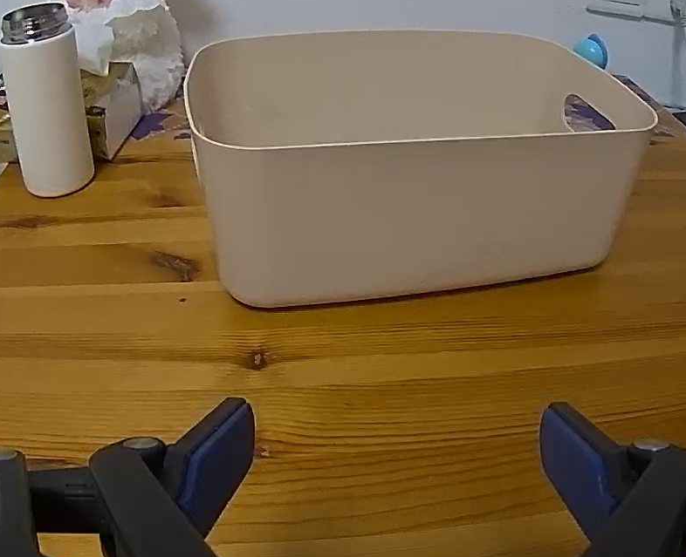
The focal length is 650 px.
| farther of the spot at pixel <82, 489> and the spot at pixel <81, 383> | The spot at pixel <81, 383> |
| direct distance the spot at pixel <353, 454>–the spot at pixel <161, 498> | 9.7 inches |
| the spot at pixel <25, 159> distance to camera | 19.4 inches |
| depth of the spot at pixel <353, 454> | 12.7 inches |
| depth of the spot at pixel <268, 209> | 13.3 inches |
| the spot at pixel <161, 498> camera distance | 3.4 inches |
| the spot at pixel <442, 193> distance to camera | 13.8 inches |
